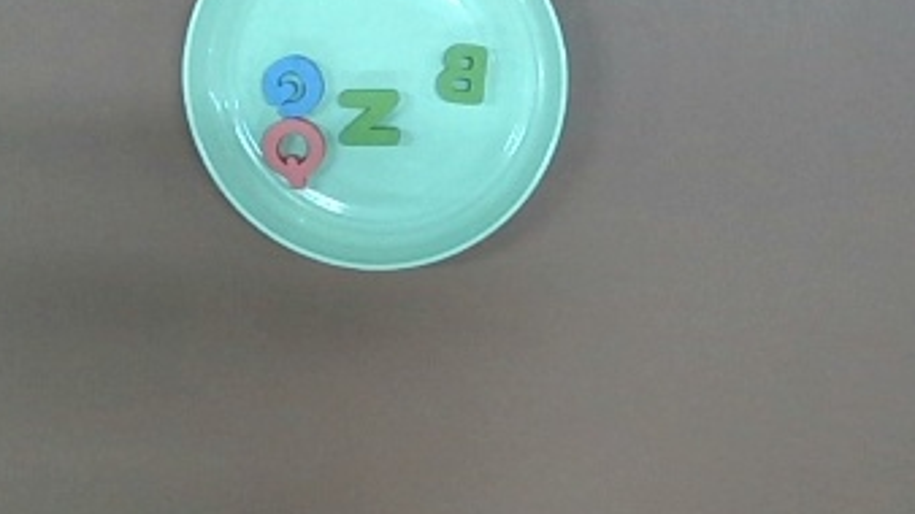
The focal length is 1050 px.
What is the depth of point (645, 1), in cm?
55.4
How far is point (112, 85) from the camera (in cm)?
56.6
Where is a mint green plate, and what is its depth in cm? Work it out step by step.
Location: (372, 50)
Endpoints: (185, 78), (567, 78)
Size in pixels = 567 − 185 = 382 px
Physical size ≈ 19.8 cm
Depth = focal length × physical size ÷ size in pixels = 1050 × 19.8 ÷ 382 = 54.4 cm
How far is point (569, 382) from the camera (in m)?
0.593
